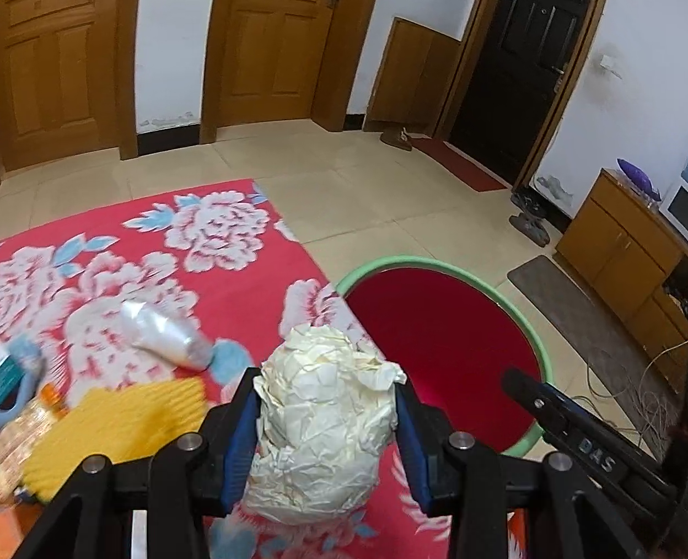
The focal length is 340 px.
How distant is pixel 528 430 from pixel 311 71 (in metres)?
2.35

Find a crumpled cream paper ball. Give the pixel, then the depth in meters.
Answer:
[324, 422], 0.091 meters

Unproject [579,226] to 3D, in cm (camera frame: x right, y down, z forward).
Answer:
(121.6, -28.1, 143.2)

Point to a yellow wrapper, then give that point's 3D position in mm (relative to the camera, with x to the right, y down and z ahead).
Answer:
(114, 422), at (-116, 72, 132)

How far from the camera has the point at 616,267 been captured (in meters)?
1.27

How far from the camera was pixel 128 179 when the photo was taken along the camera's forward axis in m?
1.28

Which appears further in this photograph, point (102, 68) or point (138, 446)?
point (102, 68)

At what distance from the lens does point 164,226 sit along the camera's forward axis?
1.022 ft

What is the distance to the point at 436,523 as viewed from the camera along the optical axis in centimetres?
17.1

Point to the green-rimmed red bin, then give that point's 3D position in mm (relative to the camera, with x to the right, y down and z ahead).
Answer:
(445,334), at (134, 71, 429)

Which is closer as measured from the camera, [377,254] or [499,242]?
[377,254]

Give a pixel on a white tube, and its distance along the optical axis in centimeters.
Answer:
[164,337], 19.3 centimeters

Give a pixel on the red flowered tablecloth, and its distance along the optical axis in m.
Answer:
(76,284), 0.232 m

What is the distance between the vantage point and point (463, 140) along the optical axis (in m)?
2.55

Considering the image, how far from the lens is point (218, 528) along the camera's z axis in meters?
0.14

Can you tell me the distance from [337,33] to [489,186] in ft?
4.75

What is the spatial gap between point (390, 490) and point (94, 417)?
0.18 m

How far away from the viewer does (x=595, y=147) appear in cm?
159.3

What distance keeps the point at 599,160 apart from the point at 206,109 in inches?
92.34

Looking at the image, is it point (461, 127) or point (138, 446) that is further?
point (461, 127)

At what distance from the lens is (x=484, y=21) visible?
6.199 ft

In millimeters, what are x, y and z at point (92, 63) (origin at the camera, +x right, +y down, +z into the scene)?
(-1229, -1098, 1074)
